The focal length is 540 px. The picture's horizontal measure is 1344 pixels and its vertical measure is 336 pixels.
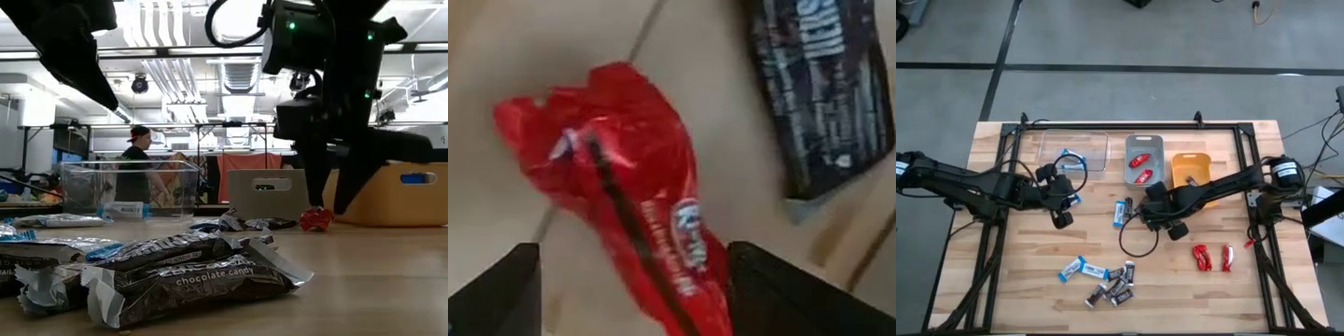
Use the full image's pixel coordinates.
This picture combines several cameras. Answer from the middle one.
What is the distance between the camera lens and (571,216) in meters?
0.13

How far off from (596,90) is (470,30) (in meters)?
0.03

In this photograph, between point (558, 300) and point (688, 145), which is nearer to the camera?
point (688, 145)

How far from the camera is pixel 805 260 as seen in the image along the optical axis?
0.17 meters

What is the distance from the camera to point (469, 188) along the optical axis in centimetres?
11.7

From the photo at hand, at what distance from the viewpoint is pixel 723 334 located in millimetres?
130

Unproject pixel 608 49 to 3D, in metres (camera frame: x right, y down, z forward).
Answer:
(-0.014, -0.027, 0.122)

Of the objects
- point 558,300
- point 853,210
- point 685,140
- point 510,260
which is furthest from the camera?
point 853,210

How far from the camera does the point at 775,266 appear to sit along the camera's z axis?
96mm

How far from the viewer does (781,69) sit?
0.13 meters

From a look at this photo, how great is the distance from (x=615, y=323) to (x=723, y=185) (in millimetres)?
47

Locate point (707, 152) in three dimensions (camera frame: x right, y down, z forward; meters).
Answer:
(0.008, -0.004, 0.141)

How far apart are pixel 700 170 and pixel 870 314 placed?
0.228 ft

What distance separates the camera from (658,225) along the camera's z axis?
112 millimetres

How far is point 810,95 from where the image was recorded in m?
0.14

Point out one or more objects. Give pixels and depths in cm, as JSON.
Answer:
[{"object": "red-wrapped candy", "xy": [625, 208], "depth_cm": 11.0}]

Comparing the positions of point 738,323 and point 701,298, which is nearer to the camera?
point 738,323

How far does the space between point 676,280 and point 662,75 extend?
0.156 feet
